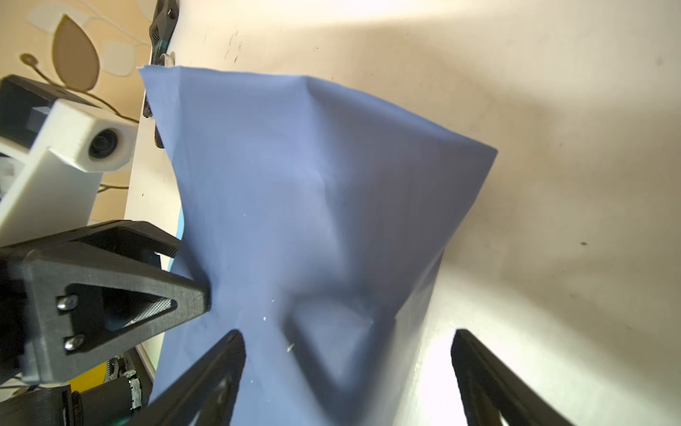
Which sits closer to the camera, pixel (95, 392) or pixel (111, 344), in this frame?
[1] pixel (95, 392)
[2] pixel (111, 344)
-> 2
does pixel (78, 202) sit closer to the lens than pixel (105, 85) does
[1] No
[2] Yes
-> 2
In this picture, how far from the camera is pixel (371, 33)?
[1] 26.1 cm
[2] 17.4 cm
-> 2
Which is farther out, pixel (142, 325) or pixel (69, 36)?
[1] pixel (69, 36)
[2] pixel (142, 325)
-> 1
How far apart, point to point, are pixel (142, 325) and pixel (69, 36)?
[1] 107.5 cm
[2] 197.0 cm
[3] 58.6 cm
[4] 361.0 cm
-> 3
